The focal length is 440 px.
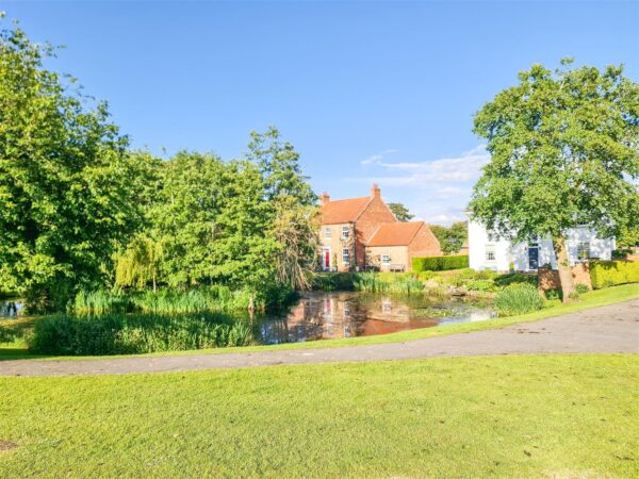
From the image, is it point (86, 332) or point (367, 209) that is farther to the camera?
point (367, 209)

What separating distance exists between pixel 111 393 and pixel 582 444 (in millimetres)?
7009

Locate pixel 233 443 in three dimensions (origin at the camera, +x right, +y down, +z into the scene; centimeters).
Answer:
(-106, 252, 546)

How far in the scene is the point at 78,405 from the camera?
22.6ft

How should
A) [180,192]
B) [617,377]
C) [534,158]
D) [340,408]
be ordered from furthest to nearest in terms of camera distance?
[180,192], [534,158], [617,377], [340,408]

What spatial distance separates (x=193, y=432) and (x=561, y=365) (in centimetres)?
722

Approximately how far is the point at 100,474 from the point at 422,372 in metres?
5.83

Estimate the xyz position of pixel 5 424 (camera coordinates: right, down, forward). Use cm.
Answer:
(-433, 255, 612)

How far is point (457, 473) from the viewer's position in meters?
4.69

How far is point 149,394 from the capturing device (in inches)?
292

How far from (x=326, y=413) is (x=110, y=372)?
16.6ft

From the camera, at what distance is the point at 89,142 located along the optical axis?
512 inches

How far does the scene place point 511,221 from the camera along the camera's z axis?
23.1m

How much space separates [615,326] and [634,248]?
33.8m

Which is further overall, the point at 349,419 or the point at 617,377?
the point at 617,377

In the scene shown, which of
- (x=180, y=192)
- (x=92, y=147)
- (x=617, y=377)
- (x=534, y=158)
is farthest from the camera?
(x=180, y=192)

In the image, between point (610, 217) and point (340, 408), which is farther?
point (610, 217)

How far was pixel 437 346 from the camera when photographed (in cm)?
1116

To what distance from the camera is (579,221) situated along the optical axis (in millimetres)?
22781

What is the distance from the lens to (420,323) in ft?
68.5

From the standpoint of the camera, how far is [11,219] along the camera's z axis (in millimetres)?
10461

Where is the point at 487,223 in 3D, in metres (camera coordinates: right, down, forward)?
(9.58, -0.94, 25.27)

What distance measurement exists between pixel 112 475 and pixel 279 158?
1382 inches
